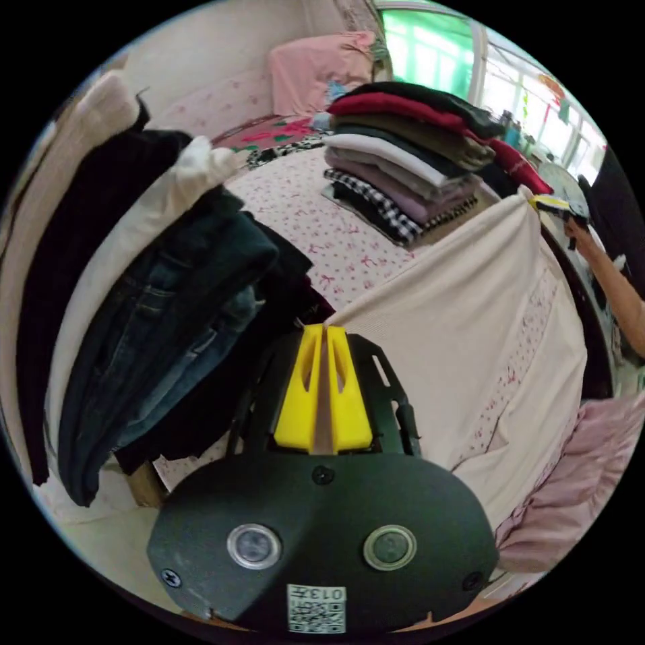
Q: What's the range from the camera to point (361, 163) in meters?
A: 0.362 m
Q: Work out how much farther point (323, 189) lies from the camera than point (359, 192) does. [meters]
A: 0.088 m
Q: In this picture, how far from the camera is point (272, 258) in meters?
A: 0.136 m
